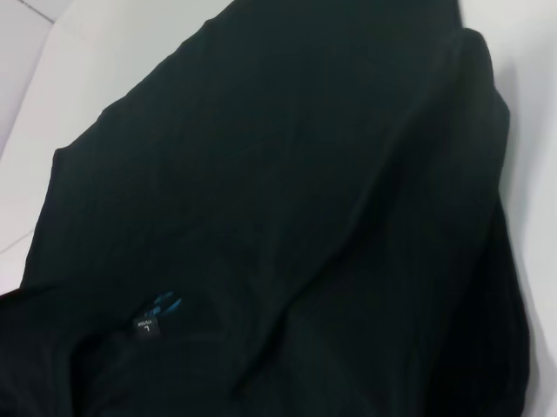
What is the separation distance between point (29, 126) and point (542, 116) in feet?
2.777

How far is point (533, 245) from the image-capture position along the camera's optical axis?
21.0 cm

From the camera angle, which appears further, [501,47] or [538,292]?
[501,47]

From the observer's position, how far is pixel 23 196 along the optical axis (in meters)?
0.735

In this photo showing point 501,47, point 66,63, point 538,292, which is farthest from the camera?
point 66,63

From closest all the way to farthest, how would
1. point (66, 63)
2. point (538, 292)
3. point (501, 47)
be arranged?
1. point (538, 292)
2. point (501, 47)
3. point (66, 63)

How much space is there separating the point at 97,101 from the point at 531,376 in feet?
2.053

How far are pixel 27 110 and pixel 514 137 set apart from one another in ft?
2.962

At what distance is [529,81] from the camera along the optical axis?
0.241 meters

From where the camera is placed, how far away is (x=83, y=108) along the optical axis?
2.336 ft

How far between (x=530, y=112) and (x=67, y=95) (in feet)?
2.369

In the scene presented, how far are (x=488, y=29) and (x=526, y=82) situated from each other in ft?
0.151

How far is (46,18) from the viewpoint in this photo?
3.485 ft

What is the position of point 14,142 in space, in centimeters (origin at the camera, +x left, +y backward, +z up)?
(46.0, -91.0, 11.7)

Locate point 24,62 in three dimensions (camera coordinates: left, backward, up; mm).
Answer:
(495, -1017, 283)

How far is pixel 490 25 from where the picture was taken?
0.272 meters

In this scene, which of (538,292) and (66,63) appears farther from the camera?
(66,63)

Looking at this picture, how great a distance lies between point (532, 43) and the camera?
249 mm

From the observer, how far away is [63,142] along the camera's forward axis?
70.8cm

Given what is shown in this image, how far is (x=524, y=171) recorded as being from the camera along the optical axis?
0.741 ft

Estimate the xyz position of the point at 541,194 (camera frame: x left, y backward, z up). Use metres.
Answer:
(-0.105, -0.216, 0.007)

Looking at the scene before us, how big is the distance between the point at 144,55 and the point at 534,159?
515 mm

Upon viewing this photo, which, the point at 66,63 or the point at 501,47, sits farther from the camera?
the point at 66,63
